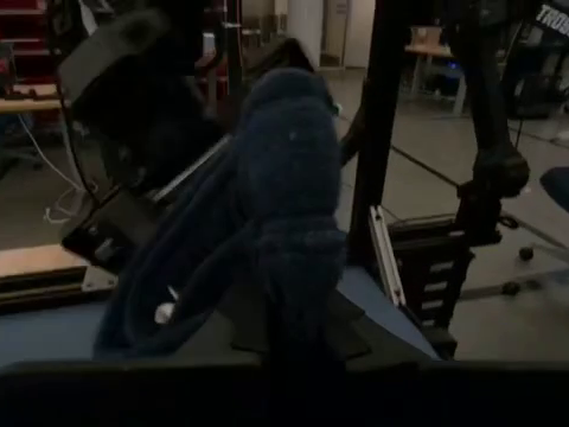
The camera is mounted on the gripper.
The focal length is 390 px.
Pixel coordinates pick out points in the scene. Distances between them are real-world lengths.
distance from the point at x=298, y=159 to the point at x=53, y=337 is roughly 0.56 metres
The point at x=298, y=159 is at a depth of 0.08 metres.
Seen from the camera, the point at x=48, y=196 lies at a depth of 2.91 metres.
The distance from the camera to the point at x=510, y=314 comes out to 1.91 metres.
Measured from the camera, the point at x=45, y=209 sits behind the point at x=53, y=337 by 2.19 metres.
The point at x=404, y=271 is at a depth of 0.70 metres.
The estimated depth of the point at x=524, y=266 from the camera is 2.29 metres.
